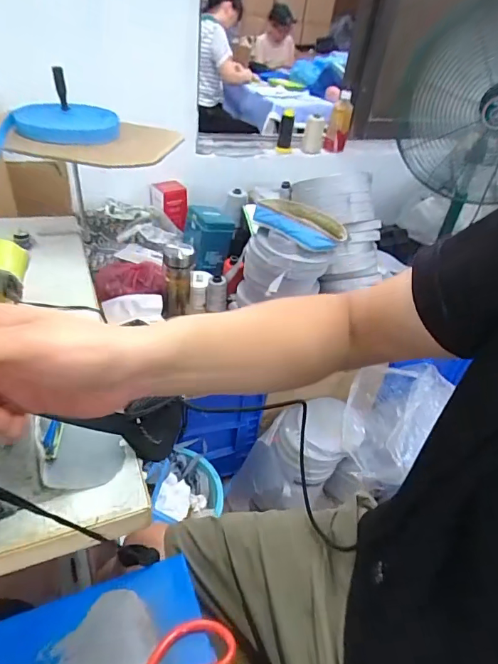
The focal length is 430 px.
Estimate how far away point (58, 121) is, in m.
0.809
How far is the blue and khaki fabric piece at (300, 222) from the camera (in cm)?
102.3
